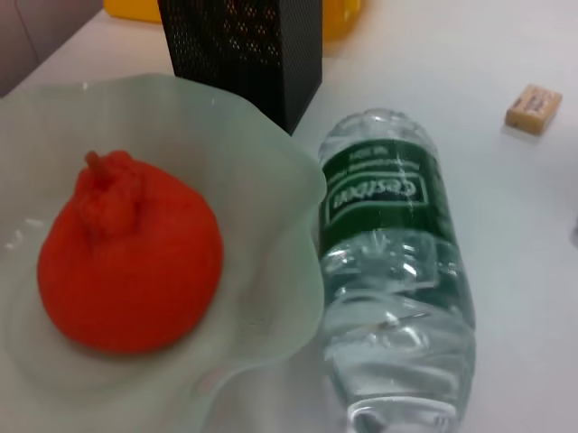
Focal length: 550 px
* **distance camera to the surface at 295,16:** 11.7 in
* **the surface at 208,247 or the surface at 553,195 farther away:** the surface at 553,195
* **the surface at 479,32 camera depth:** 16.3 in
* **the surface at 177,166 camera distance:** 11.7 in
